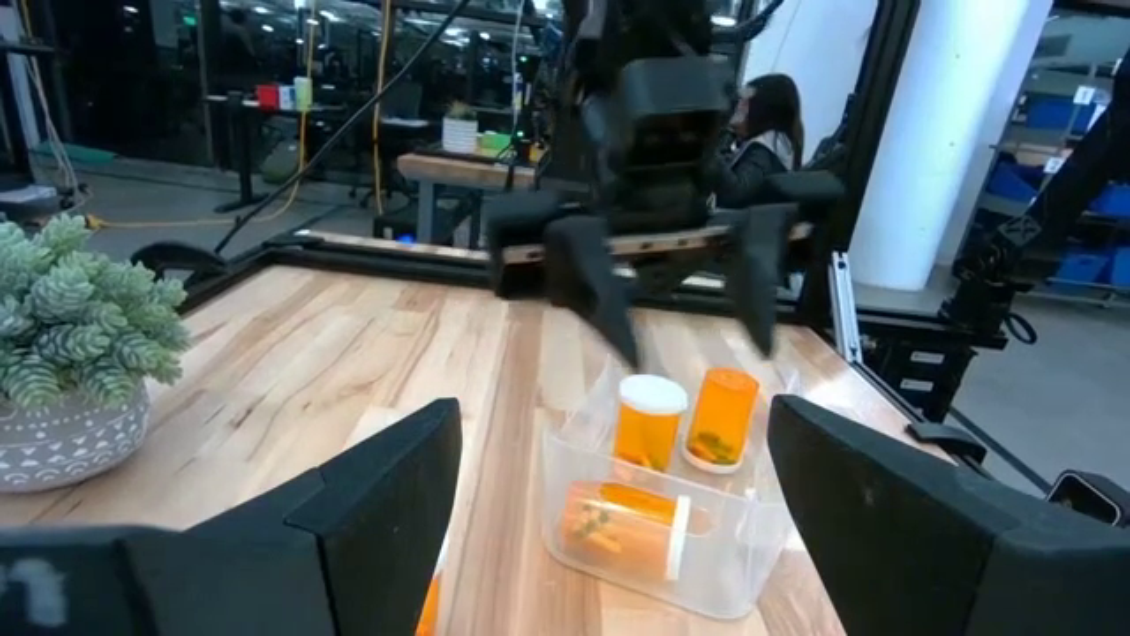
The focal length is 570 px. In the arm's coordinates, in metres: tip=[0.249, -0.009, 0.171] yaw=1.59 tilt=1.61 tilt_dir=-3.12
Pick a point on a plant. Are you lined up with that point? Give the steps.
Plant: pixel (92, 329)
Going straight down, the gripper lands: below the picture
Offset right in the picture ≈ -0.256 m
Offset up in the picture ≈ 0.188 m
Picture right, in the arm's axes = (cos(yaw), sin(yaw)) = (cos(1.59), sin(1.59)) = (-0.019, 1.000)
Picture up, in the arm's axes = (-sin(yaw), cos(yaw)) = (-1.000, -0.019)
Move = offset right · picture right + offset up · picture up = -0.256 · (-0.019, 1.000) + 0.188 · (-1.000, -0.019) = (-0.183, -0.260) m
Target = tip + move = (0.249, -0.009) + (-0.183, -0.260) = (0.066, -0.269) m
Distance to move = √((-0.183)² + (-0.260)²) = 0.318 m
Lined up (within 0.02 m)? 0.318 ≥ 0.02, so no
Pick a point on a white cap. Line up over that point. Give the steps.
White cap: pixel (654, 394)
Going straight down, the gripper lands: below the picture
Offset right in the picture ≈ 0.062 m
Offset up in the picture ≈ 0.255 m
Picture right, in the arm's axes = (cos(yaw), sin(yaw)) = (cos(1.59), sin(1.59)) = (-0.019, 1.000)
Picture up, in the arm's axes = (-sin(yaw), cos(yaw)) = (-1.000, -0.019)
Move = offset right · picture right + offset up · picture up = 0.062 · (-0.019, 1.000) + 0.255 · (-1.000, -0.019) = (-0.256, 0.057) m
Target = tip + move = (0.249, -0.009) + (-0.256, 0.057) = (-0.007, 0.048) m
Distance to move = √((-0.256)² + 0.057²) = 0.262 m
Lined up before moving (within 0.02 m)? 0.262 ≥ 0.02, so no
